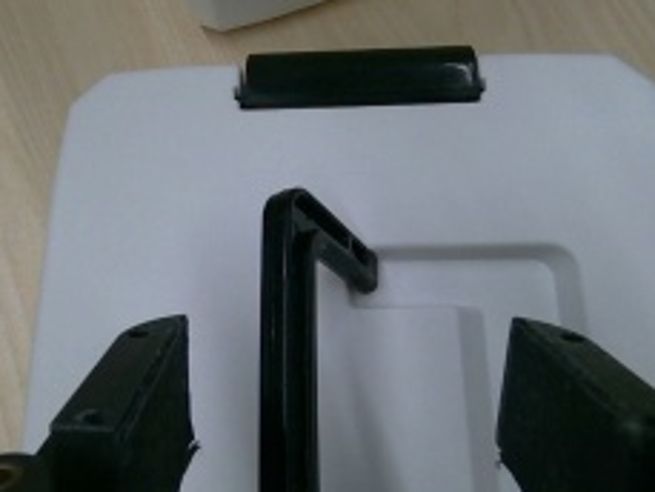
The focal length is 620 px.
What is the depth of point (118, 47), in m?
0.223
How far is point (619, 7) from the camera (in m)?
0.218
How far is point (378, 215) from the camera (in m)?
0.167
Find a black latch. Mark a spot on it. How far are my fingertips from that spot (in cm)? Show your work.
Where the fingertips would meet: pixel (333, 362), depth ≈ 11.2 cm
Black latch: pixel (358, 75), depth ≈ 17.8 cm
Forward = object depth − fingertip depth = 17.8 − 11.2 = 6.6 cm
Right of the fingertips ≈ 1.3 cm
Down from the fingertips ≈ -7.7 cm
Distance = √(forward² + right² + down²) = √(6.6² + 1.3² + (-7.7)²) = 10.2 cm
